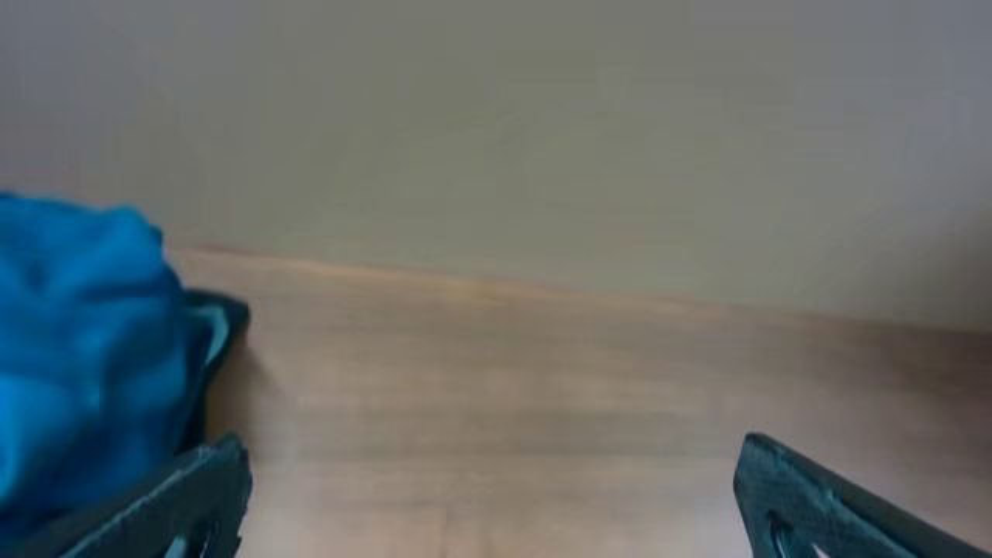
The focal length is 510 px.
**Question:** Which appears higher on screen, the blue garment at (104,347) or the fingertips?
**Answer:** the blue garment at (104,347)

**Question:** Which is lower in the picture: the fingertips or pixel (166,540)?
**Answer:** pixel (166,540)

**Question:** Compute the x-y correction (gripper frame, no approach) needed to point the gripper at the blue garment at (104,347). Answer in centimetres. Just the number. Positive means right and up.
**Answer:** (-22.2, -8.6)

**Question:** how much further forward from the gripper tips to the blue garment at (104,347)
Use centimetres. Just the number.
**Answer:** 16.5

